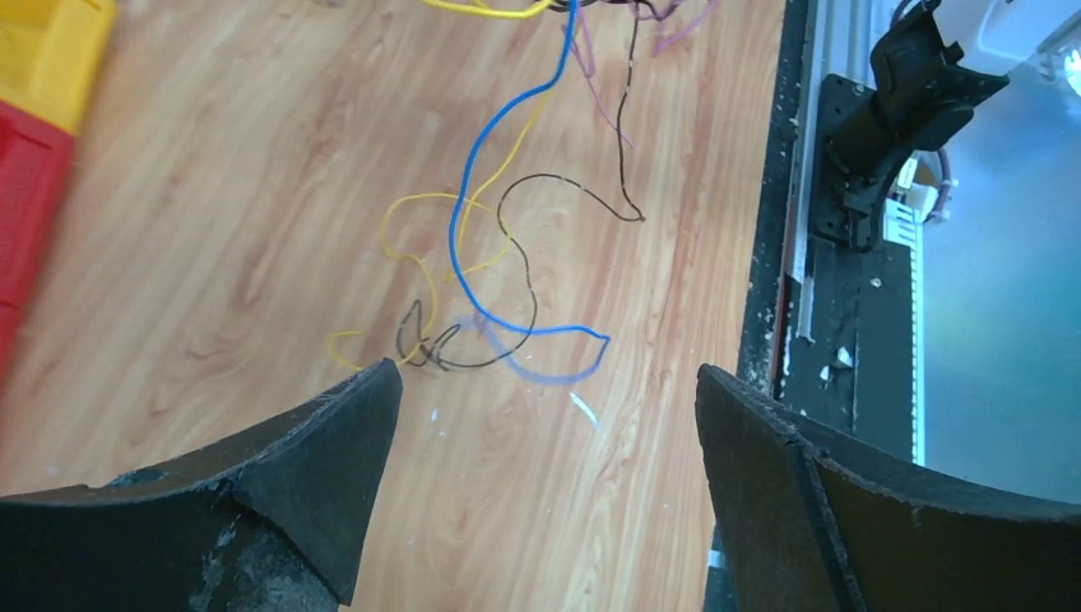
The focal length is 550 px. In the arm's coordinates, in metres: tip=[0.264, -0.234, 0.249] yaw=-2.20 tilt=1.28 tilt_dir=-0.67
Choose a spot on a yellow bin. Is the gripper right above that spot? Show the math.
Yellow bin: at (54, 31)
Going straight down, the gripper lands at: (488, 471)
Offset right in the image: about -0.306 m
Offset up in the image: about 0.267 m
Image right, in the arm's axes = (cos(yaw), sin(yaw)) = (cos(-2.20), sin(-2.20)) = (-0.589, -0.808)
Image up, in the arm's axes = (-sin(yaw), cos(yaw)) = (0.808, -0.589)
Move = offset right * image right + offset up * image up = -0.306 * (-0.589, -0.808) + 0.267 * (0.808, -0.589) = (0.396, 0.090) m
New position = tip + move = (0.264, -0.234) + (0.396, 0.090) = (0.660, -0.144) m
Distance to move = sqrt(0.396^2 + 0.090^2) = 0.406 m
Lined up (within 0.02 m)? 0.406 >= 0.02, so no
